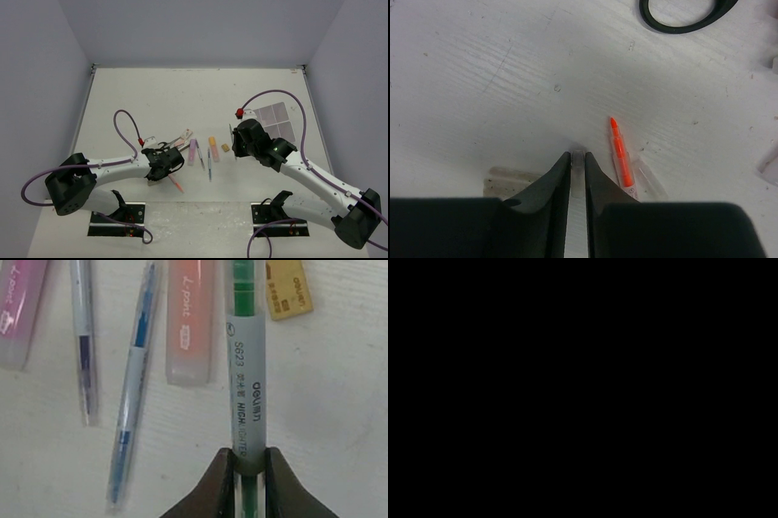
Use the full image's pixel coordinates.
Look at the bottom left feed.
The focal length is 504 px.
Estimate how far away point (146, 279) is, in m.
0.274
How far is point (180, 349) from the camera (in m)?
0.273
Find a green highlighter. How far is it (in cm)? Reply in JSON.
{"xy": [243, 291], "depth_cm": 11.6}
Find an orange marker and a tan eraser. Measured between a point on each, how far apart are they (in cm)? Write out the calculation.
Orange marker: pixel (190, 267), depth ≈ 26.0 cm
Tan eraser: pixel (286, 284), depth ≈ 25.4 cm
Gap in the image plane ≈ 5.0 cm
Depth gap = 26.0 - 25.4 = 0.6 cm
Straight-line distance = sqrt(gap in the image plane^2 + depth gap^2) = sqrt(5.0^2 + 0.6^2) = 5.0 cm
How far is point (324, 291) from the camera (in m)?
0.264
